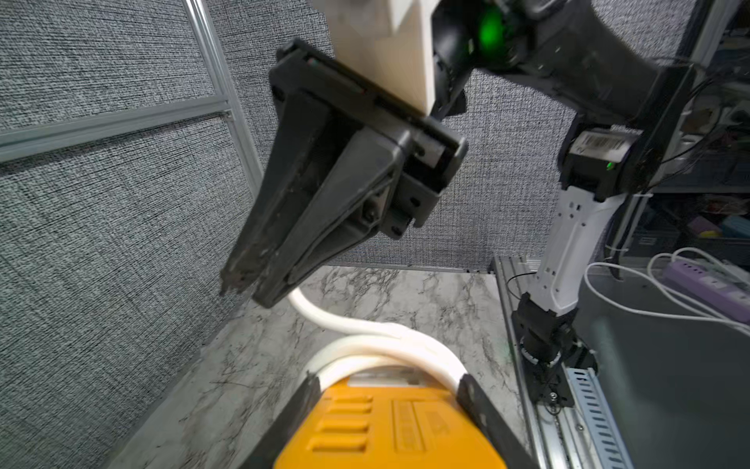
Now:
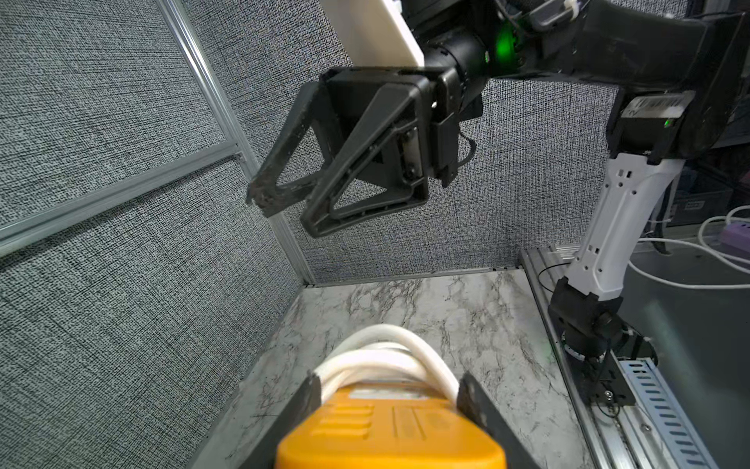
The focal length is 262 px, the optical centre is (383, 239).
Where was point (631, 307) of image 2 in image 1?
[583, 322]
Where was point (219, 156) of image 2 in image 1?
[206, 110]
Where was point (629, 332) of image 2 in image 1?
[578, 344]
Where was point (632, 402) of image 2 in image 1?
[571, 405]
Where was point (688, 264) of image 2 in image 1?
[636, 291]
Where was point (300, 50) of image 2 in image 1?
[309, 16]
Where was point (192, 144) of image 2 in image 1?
[178, 92]
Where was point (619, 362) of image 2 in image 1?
[565, 369]
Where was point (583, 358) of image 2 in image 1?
[536, 361]
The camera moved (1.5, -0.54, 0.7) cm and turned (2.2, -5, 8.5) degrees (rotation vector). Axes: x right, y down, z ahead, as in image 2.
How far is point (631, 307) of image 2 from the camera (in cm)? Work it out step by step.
Same point in image 1: (583, 322)
Lens distortion: small
Corrected for the turn = (583, 322) rotated by (-2.2, 5, -8.5) degrees = (637, 305)
Parallax in x = 637 - 631 = 6 px, too small to triangulate
Depth by eye ≈ 52.8 cm
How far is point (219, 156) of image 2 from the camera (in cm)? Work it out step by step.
Same point in image 1: (206, 110)
Lens distortion: small, but non-square pixels can throw off triangulation
Depth by eye ≈ 66.7 cm
